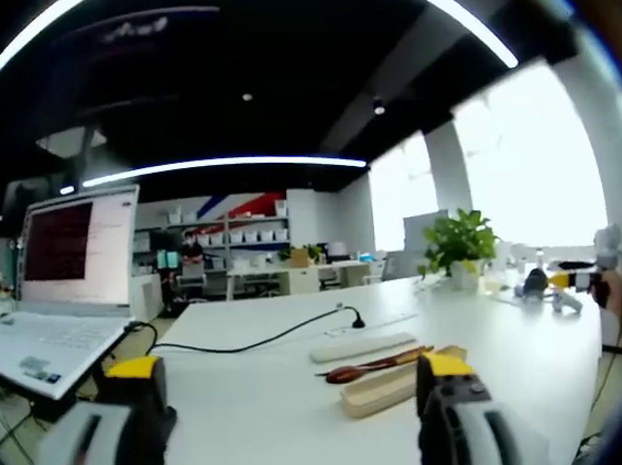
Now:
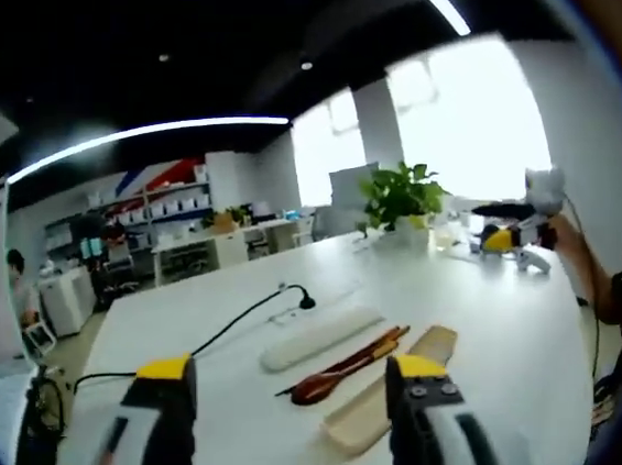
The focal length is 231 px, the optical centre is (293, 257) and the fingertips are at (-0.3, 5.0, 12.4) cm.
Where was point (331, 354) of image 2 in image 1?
[366, 358]
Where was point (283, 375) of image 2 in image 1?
[324, 365]
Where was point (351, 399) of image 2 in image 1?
[367, 379]
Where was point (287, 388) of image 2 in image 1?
[324, 372]
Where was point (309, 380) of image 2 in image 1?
[342, 369]
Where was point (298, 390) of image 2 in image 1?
[333, 374]
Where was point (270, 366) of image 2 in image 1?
[316, 359]
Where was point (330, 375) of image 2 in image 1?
[359, 368]
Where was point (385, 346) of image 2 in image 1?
[408, 357]
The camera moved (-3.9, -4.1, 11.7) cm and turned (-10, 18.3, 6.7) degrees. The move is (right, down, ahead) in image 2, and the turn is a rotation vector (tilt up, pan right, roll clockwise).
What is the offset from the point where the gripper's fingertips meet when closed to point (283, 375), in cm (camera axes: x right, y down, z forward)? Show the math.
In image 1: (324, 365)
Lens distortion: small
Without the rotation = (324, 365) rotated by (10, -18.3, -6.7) degrees = (259, 319)
Shift in y = 319 − 375 = -56 px
Pixels from centre = 319 − 257 = 62 px
Depth = (focal length × move down − pixels from centre × move ahead) / shift = (231 × (-4.1) − 62 × 11.7) / (-56) = (-947.1 − 725.4) / (-56) = -1672.5 / (-56) = 29.9 cm
Right of the camera ≈ -1.4 cm
Down from the camera ≈ 16.9 cm
From the fingertips = (right, down, depth) − fingertips = (-1.4, 16.9, 29.9) − (-0.3, 5.0, 12.4) = (-1.1, 11.9, 17.5) cm
Between the fingers? no
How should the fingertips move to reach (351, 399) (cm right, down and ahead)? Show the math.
In image 1: (367, 379)
Lens distortion: significant, but it mostly cancels in the depth
Without the rotation = (367, 379) rotated by (10, -18.3, -6.7) degrees = (298, 322)
Shift in y = 322 − 399 = -77 px
Pixels from centre = 322 − 257 = 65 px
Depth = (focal length × move down − pixels from centre × move ahead) / shift = (231 × (-4.1) − 65 × 11.7) / (-77) = (-947.1 − 760.5) / (-77) = -1707.6 / (-77) = 22.2 cm
Right of the camera ≈ 6.7 cm
Down from the camera ≈ 16.3 cm
From the fingertips = (right, down, depth) − fingertips = (6.7, 16.3, 22.2) − (-0.3, 5.0, 12.4) = (7.0, 11.3, 9.8) cm
Between the fingers? no
